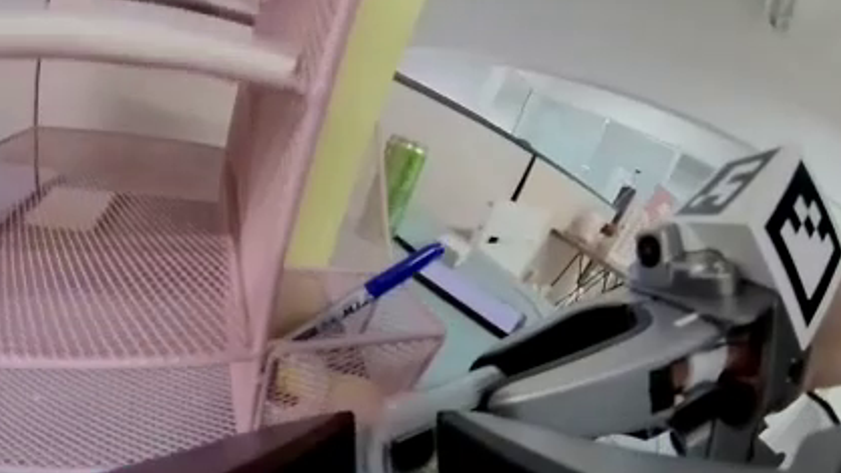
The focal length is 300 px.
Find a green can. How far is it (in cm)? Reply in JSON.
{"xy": [405, 155], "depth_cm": 38.0}
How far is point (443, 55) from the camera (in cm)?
410.2
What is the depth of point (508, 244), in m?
0.854
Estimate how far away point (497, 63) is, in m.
3.458
